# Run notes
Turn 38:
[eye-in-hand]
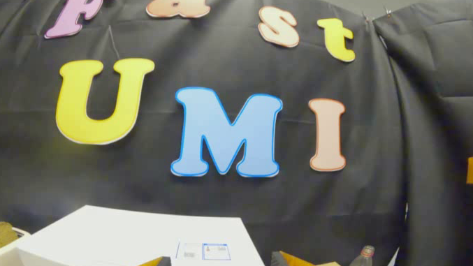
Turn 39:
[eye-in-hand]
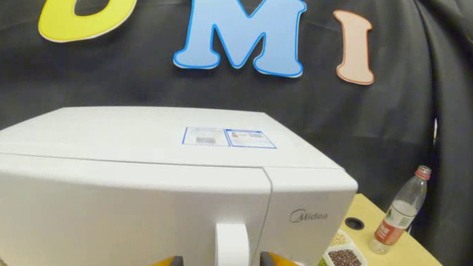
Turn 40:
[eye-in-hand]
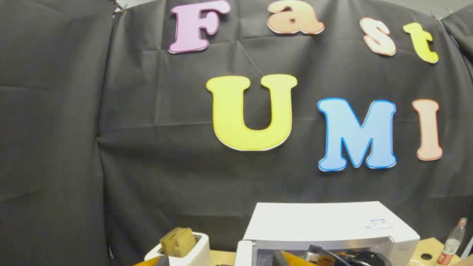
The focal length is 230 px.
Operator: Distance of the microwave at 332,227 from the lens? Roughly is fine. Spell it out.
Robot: Forty-seven centimetres
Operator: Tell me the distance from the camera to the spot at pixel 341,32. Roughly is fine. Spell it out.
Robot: Eighty-four centimetres
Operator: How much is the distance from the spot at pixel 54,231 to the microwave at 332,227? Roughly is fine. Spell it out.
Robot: Ninety-two centimetres
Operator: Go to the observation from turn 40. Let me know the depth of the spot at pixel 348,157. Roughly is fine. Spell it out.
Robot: Eighty-one centimetres
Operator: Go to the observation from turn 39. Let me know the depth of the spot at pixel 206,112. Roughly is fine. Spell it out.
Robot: Thirty-six centimetres
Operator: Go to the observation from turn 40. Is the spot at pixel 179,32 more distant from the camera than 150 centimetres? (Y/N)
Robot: N
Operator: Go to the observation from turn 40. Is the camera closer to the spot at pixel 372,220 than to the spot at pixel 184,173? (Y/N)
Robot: Y
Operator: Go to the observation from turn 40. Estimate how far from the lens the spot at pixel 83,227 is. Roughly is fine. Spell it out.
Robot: Sixty-eight centimetres
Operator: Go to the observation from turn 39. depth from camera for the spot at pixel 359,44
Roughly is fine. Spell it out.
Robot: Sixty-three centimetres
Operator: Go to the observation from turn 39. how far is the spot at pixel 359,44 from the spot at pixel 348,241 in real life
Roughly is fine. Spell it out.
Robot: Sixty-eight centimetres
